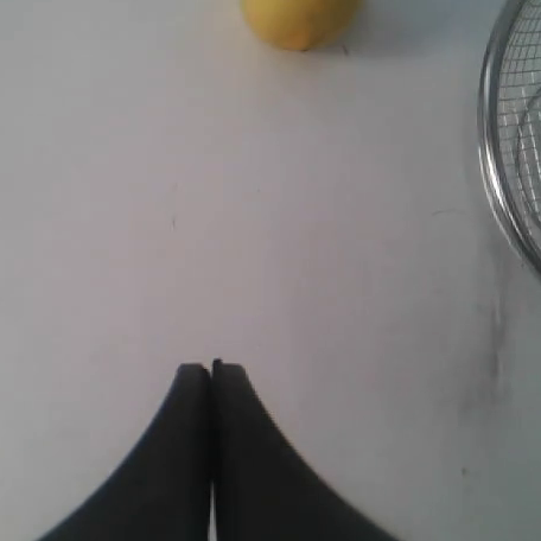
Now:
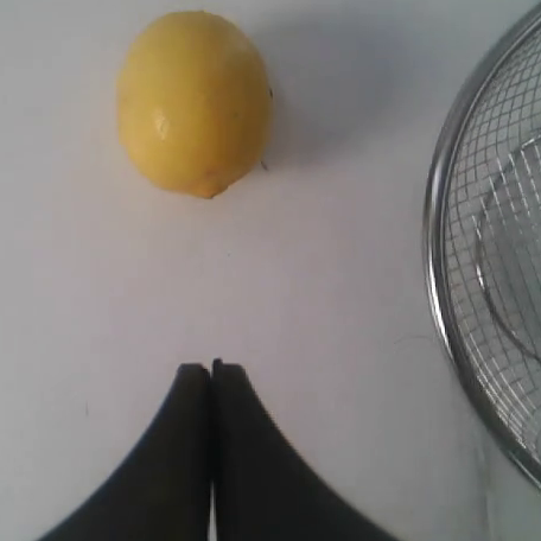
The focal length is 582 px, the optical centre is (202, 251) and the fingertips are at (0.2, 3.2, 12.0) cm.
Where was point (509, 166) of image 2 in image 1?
out of view
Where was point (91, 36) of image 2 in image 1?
out of view
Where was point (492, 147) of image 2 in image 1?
[540, 59]
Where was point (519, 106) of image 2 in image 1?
out of view
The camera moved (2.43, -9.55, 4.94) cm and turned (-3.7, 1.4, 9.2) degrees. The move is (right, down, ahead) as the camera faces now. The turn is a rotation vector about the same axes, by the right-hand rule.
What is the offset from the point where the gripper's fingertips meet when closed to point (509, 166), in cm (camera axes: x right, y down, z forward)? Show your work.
Match in image 1: out of view, so can't triangulate
Depth ≈ 24.0 cm
Right of the camera ≈ 12.5 cm
Down from the camera ≈ -3.4 cm
Offset = (right, down, depth) - fingertips = (12.5, -3.4, 24.0) - (0.2, 3.2, 12.0) = (12.3, -6.6, 12.0) cm
Between the fingers? no
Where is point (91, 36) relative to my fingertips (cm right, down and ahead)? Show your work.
Match in image 1: out of view, so can't triangulate
Depth ≈ 25.0 cm
Right of the camera = (x - centre x) · depth / focal length = (91 - 202) · 25.0 / 582 = -4.8 cm
Down from the camera = (y - centre y) · depth / focal length = (36 - 251) · 25.0 / 582 = -9.2 cm
Offset = (right, down, depth) - fingertips = (-4.8, -9.2, 25.0) - (0.2, 3.2, 12.0) = (-5.0, -12.4, 13.0) cm
Between the fingers? no
